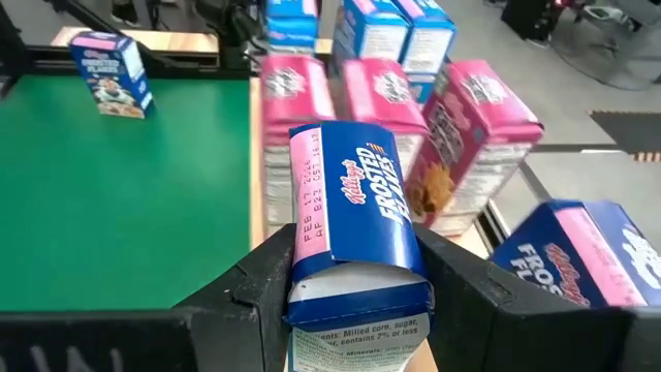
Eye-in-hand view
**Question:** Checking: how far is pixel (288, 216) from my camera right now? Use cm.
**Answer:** 22.6

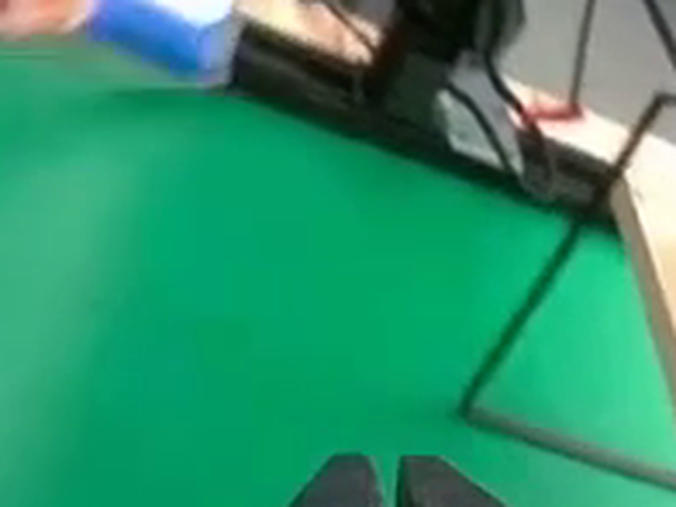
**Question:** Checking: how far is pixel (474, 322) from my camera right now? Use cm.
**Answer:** 59.8

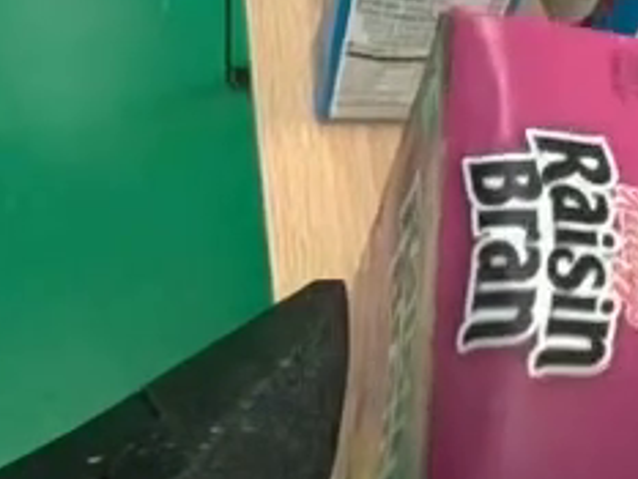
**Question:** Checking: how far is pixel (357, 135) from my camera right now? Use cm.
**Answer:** 24.5

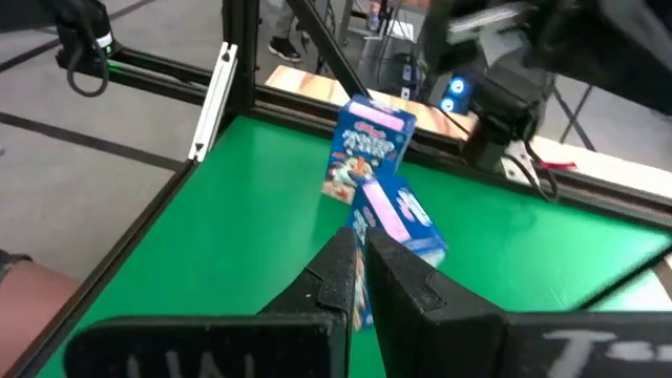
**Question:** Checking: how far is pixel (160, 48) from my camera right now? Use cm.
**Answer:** 219.6

